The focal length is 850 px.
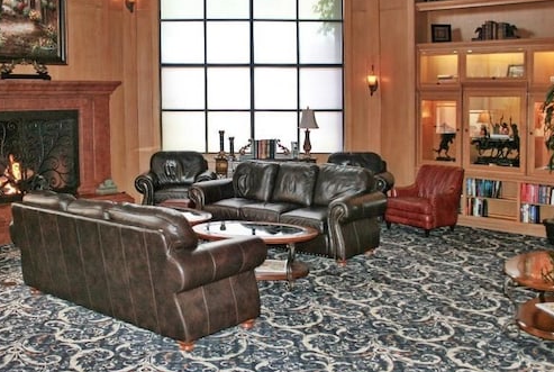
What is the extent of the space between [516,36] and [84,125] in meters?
5.79

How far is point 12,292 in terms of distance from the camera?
7693mm

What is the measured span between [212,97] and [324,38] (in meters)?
1.85

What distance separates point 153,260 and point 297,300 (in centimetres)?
179

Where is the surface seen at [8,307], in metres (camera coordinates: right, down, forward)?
(-2.29, 1.04, 7.20)

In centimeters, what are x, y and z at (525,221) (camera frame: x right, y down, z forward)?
(313, 45, 1082)

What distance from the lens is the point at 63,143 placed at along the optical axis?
11.2 metres

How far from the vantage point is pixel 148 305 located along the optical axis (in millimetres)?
6233

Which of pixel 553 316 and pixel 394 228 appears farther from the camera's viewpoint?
pixel 394 228

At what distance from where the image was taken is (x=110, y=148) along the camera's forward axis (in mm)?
11900

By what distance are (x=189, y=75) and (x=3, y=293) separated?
5605 millimetres

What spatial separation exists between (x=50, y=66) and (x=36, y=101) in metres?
0.63

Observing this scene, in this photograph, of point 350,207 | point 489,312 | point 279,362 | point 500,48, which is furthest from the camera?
point 500,48

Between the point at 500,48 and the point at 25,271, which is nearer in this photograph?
the point at 25,271

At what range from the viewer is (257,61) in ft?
41.1

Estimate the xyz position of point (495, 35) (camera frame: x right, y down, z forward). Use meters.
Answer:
(2.82, -1.95, 11.13)

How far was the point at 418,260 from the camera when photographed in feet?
29.9

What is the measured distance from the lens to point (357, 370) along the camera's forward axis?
5628mm

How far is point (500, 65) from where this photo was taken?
11119 millimetres

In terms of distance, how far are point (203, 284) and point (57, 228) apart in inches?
61.0

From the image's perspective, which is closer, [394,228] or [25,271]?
[25,271]

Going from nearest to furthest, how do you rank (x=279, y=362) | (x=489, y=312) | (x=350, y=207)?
1. (x=279, y=362)
2. (x=489, y=312)
3. (x=350, y=207)

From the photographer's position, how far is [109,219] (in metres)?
6.40
